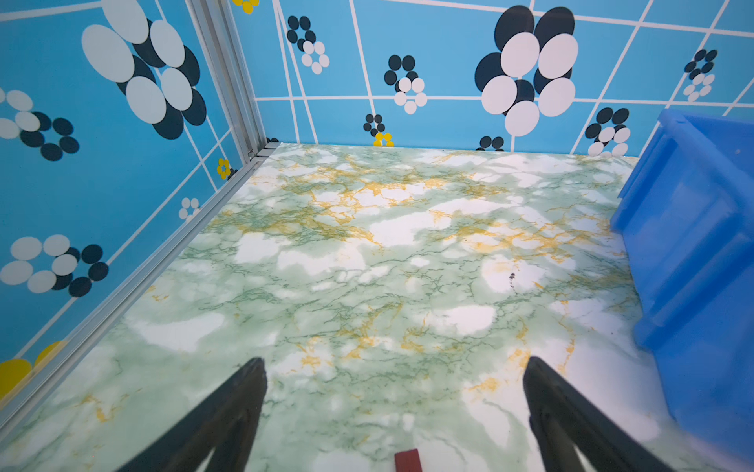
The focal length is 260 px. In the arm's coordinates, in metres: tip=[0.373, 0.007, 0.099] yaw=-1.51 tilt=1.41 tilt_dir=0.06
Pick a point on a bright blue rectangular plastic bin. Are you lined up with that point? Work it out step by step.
Bright blue rectangular plastic bin: pixel (684, 217)
Going straight down, the gripper lands at: (388, 458)
Offset right in the picture ≈ 0.212 m
Offset up in the picture ≈ 0.103 m
Picture right, in the arm's axes = (cos(yaw), sin(yaw)) = (cos(-1.51), sin(-1.51)) = (0.061, -0.998)
Picture up, in the arm's axes = (-sin(yaw), cos(yaw)) = (0.998, 0.061)
Move = offset right × picture right + offset up × picture up = 0.212 × (0.061, -0.998) + 0.103 × (0.998, 0.061) = (0.116, -0.205) m
New position = tip + move = (0.373, 0.007) + (0.116, -0.205) = (0.489, -0.198) m
Distance to move = √(0.116² + (-0.205)²) = 0.236 m
Lined up (within 0.02 m)? 0.236 ≥ 0.02, so no
